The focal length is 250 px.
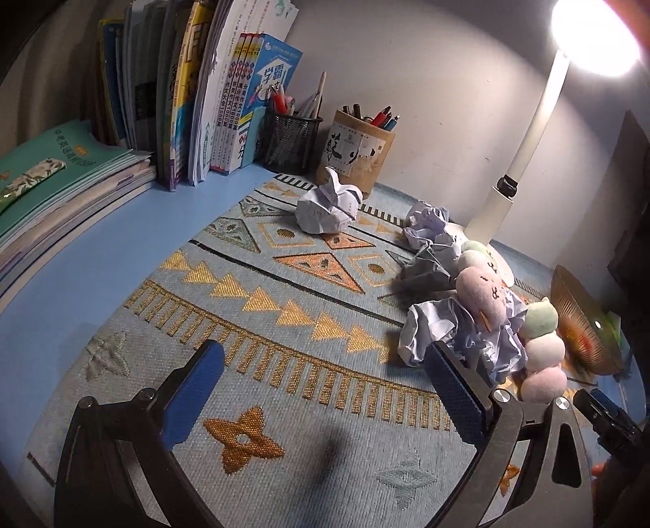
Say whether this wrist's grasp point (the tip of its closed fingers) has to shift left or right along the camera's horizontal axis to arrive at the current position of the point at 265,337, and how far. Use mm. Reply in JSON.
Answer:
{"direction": "left", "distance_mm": 38}

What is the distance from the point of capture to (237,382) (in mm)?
132

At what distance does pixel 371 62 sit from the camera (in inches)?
11.98

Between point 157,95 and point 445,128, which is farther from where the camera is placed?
point 445,128

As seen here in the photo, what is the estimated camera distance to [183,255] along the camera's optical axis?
191 mm

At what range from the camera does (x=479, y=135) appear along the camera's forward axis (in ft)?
1.077

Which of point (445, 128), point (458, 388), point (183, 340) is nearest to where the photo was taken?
point (458, 388)

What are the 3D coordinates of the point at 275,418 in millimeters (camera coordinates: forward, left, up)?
(123, 27, -84)

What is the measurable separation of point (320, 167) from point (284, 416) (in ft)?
1.125

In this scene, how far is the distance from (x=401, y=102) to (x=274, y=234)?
0.321m

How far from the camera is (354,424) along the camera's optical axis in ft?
0.432

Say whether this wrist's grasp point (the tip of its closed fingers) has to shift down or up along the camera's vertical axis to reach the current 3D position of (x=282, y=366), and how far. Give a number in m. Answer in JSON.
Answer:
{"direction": "down", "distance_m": 0.026}

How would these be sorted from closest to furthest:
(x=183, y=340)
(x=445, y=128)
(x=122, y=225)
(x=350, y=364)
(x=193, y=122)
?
(x=183, y=340)
(x=350, y=364)
(x=122, y=225)
(x=193, y=122)
(x=445, y=128)

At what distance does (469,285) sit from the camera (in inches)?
6.26

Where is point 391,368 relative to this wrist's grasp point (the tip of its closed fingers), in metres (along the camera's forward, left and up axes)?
(0.040, -0.052, -0.038)

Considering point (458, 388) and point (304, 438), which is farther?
point (304, 438)

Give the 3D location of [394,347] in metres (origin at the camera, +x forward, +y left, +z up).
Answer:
(0.187, -0.057, -0.061)

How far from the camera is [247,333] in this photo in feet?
0.525

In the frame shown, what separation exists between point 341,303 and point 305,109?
296 millimetres

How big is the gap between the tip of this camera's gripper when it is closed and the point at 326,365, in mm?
41

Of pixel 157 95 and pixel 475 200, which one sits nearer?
pixel 157 95

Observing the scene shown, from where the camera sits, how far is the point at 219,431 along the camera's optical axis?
10.7 cm

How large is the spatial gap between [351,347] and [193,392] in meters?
0.120

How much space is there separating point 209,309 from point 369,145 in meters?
0.295

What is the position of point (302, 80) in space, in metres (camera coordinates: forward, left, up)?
(0.343, 0.035, 0.334)

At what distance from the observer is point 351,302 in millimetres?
211

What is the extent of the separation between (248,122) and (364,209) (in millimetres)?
217
